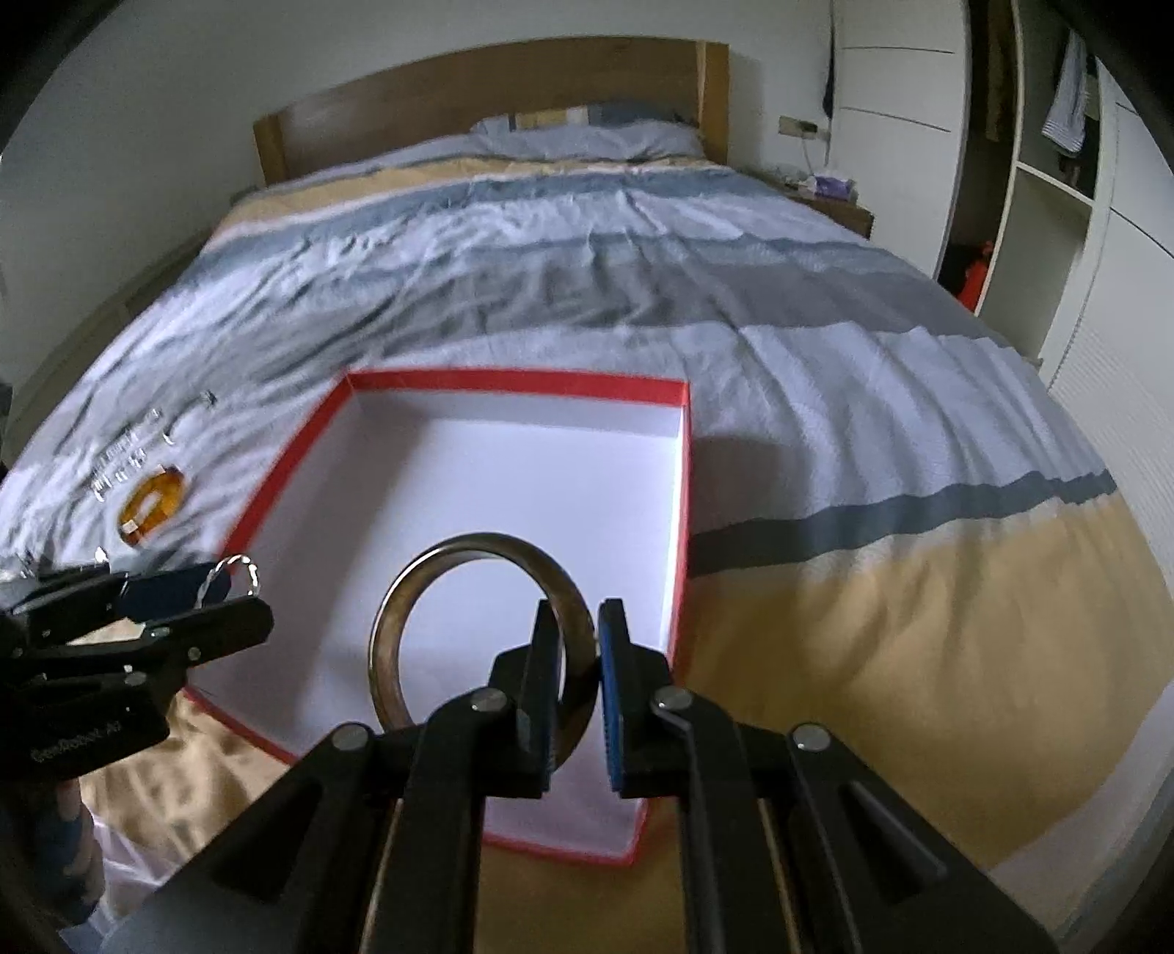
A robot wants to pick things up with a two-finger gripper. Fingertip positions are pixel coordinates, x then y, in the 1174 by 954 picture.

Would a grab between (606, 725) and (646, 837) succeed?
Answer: No

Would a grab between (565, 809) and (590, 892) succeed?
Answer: Yes

